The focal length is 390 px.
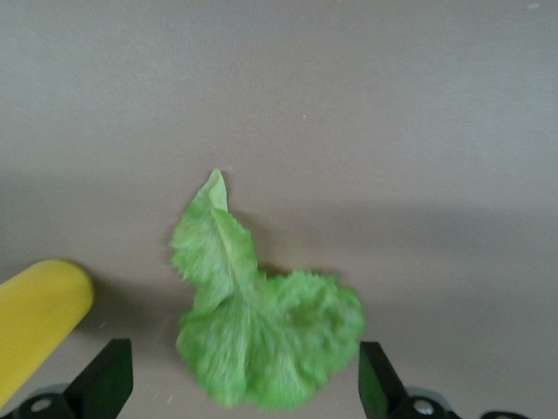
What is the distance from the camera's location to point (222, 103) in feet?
0.792

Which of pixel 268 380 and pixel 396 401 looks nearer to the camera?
pixel 396 401

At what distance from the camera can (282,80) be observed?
0.789ft

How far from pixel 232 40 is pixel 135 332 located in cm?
20.5

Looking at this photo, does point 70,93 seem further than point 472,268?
No

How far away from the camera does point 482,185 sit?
0.850 ft

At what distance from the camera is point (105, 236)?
254 millimetres

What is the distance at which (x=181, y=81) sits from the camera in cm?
23.8

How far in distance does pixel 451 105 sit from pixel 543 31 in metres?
0.071

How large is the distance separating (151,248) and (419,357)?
206mm

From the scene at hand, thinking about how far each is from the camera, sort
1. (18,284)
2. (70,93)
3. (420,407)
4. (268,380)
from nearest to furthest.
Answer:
(420,407)
(18,284)
(70,93)
(268,380)

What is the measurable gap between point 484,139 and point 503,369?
17.1 centimetres

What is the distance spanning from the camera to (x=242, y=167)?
0.249 meters

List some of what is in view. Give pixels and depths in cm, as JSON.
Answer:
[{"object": "yellow squeeze bottle", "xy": [12, 334], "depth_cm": 17.6}, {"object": "green lettuce leaf", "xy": [252, 328], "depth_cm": 25.7}]

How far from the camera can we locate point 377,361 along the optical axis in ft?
0.427

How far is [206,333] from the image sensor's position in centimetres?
25.0

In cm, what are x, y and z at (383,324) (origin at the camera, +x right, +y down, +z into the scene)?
(7.4, 8.2, 27.5)

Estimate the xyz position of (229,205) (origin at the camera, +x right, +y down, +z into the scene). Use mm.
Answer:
(-32, -3, 253)
